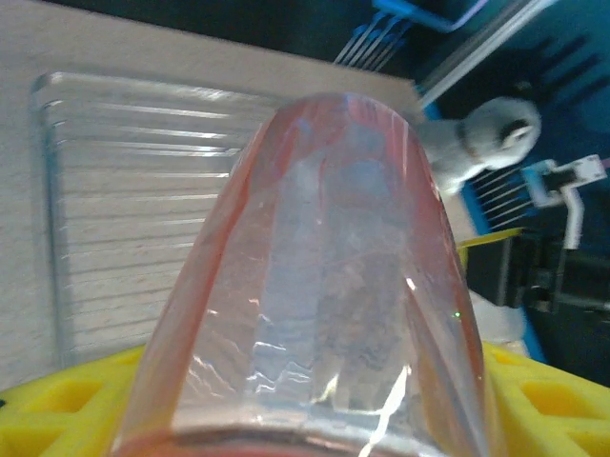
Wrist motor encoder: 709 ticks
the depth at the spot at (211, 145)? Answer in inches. 20.5
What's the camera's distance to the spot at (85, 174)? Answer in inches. 16.5
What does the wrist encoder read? 709 ticks
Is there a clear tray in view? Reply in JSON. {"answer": "yes"}
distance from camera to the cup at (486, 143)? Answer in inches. 23.5
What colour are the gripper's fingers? Yellow
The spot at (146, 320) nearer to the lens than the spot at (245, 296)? Nope.
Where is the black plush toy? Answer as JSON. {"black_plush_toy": null, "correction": "The plush toy is white-grey, and it is at the upper right."}
